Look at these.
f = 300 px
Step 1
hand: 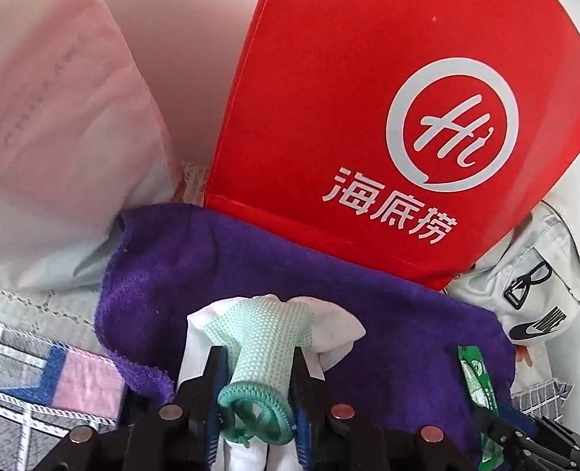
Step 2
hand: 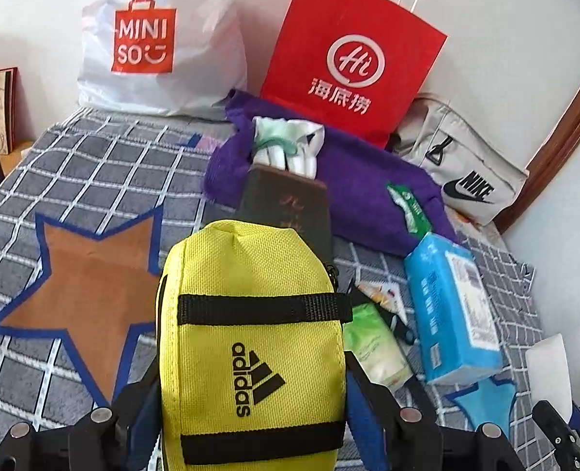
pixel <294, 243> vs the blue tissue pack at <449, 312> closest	pixel <294, 243>
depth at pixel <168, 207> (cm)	27.3
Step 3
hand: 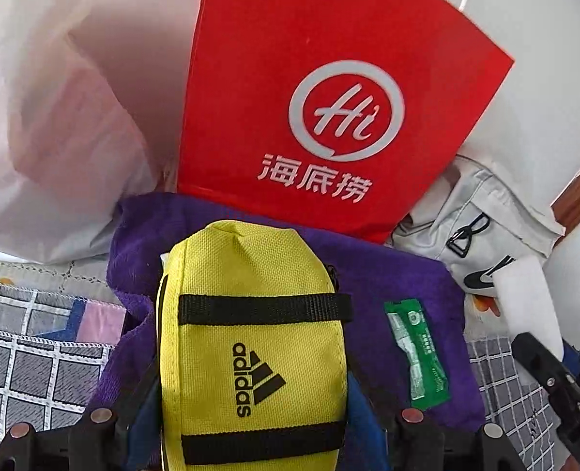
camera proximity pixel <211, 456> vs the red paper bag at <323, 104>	pixel <211, 456>
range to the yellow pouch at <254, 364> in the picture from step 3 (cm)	9.2
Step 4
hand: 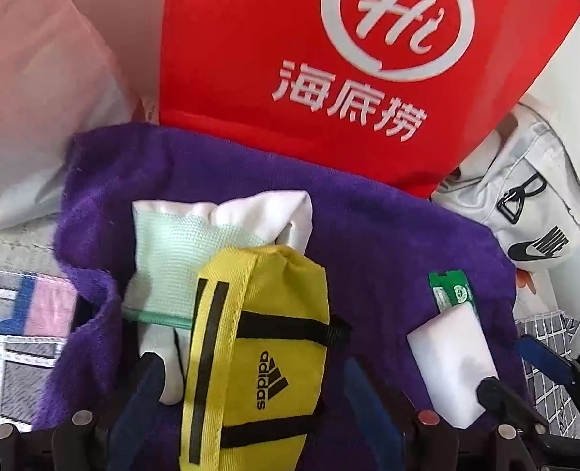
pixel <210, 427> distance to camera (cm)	9.5
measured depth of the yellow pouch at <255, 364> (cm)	11.2
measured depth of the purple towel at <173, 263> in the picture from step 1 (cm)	15.5
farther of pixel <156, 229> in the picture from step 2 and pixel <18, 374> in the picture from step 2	pixel <156, 229> in the picture from step 2
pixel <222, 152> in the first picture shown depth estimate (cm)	15.8
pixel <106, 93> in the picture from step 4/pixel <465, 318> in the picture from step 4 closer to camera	pixel <106, 93> in the picture from step 4
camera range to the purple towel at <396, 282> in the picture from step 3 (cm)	32.2
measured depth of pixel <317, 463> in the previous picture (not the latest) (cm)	8.1
